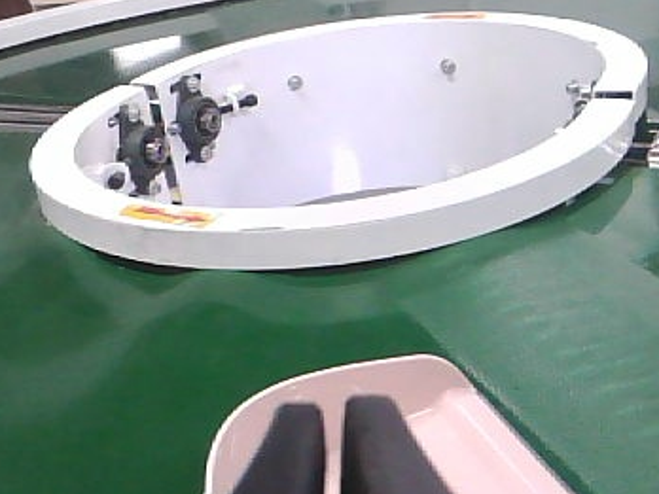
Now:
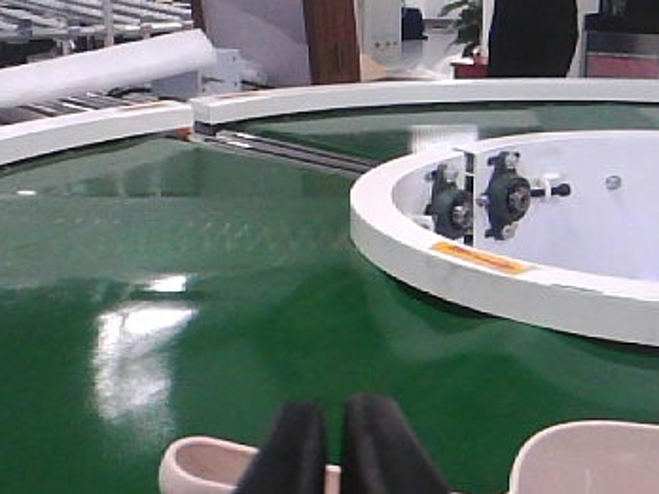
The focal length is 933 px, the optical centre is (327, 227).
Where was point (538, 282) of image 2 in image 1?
[227, 230]
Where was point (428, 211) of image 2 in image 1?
[120, 156]
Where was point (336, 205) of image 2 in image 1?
[21, 171]
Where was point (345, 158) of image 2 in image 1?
[25, 107]
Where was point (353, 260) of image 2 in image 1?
[47, 235]
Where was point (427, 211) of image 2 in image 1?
[118, 156]
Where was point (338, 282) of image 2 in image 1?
[33, 267]
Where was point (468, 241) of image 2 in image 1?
[169, 175]
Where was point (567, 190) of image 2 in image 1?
[253, 100]
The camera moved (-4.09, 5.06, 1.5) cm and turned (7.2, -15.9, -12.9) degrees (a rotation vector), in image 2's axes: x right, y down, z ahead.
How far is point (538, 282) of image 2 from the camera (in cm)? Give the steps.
Same point in image 1: (227, 230)
Lens distortion: small
Without the rotation = (227, 230) rotated by (-7.2, 15.9, 12.9) degrees = (475, 355)
Parallax in y = 355 - 282 = 73 px
Pixels from centre = 355 - 227 = 128 px
Depth = (focal length × move down - pixels from centre × move ahead) / parallax = (933 × 5.06 - 128 × 1.5) / 73 = (4720.98 - 192) / 73 = 4528.98 / 73 = 62.0 cm
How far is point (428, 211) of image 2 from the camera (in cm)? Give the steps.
Same point in image 1: (120, 156)
Lens distortion: small
Without the rotation = (120, 156) rotated by (-7.2, 15.9, 12.9) degrees = (388, 259)
Parallax in y = 259 - 211 = 48 px
Pixels from centre = 259 - 227 = 32 px
Depth = (focal length × move down - pixels from centre × move ahead) / parallax = (933 × 5.06 - 32 × 1.5) / 48 = (4720.98 - 48) / 48 = 4672.98 / 48 = 97.4 cm
